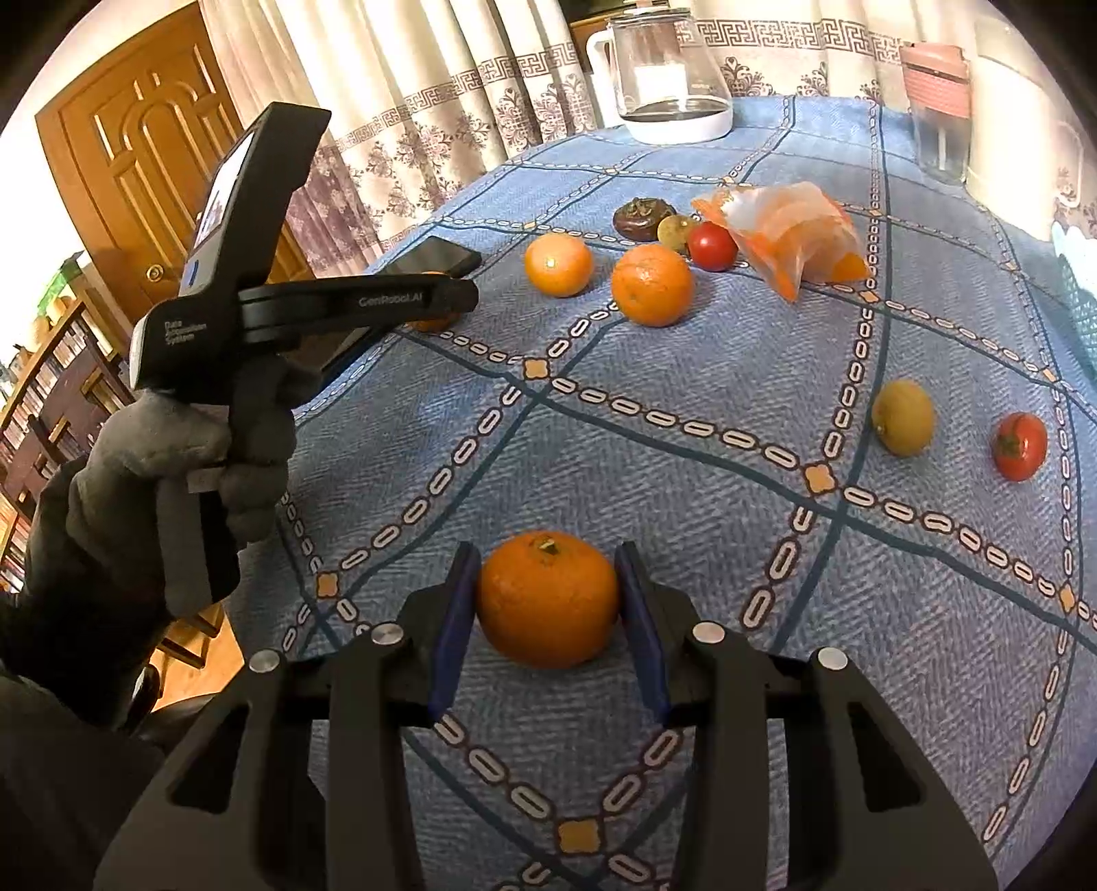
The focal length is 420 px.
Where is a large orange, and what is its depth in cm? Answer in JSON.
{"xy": [546, 595], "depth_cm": 9.5}
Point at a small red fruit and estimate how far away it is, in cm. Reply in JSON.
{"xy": [710, 242], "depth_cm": 19.4}
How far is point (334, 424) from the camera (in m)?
0.219
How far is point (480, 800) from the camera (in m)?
0.084
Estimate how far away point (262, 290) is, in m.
0.110
